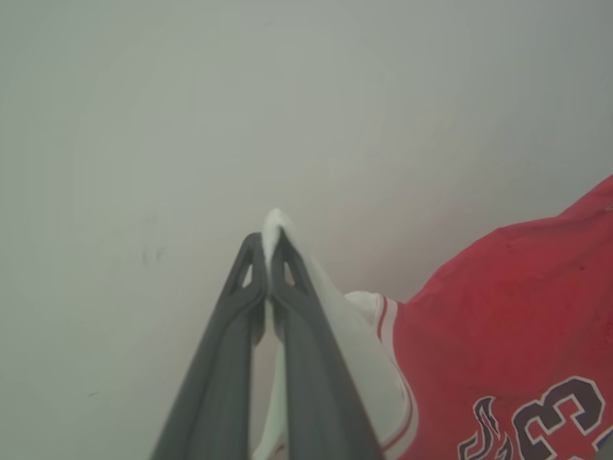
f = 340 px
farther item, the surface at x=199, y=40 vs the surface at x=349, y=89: the surface at x=349, y=89
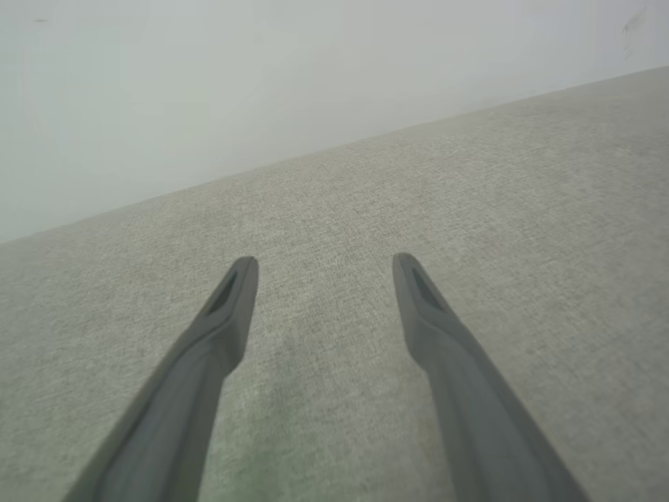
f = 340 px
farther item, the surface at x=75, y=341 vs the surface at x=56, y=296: the surface at x=56, y=296
